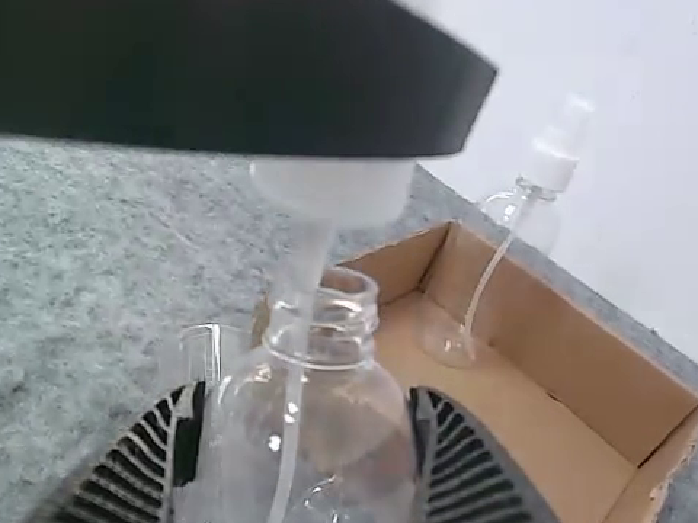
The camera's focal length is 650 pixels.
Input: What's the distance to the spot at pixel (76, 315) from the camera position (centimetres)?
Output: 28.0
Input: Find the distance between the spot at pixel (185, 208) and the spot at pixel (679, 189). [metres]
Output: 0.326
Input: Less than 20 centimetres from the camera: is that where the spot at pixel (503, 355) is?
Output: No
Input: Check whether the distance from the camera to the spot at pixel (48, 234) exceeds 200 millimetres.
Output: Yes
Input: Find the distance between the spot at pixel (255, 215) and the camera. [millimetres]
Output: 386
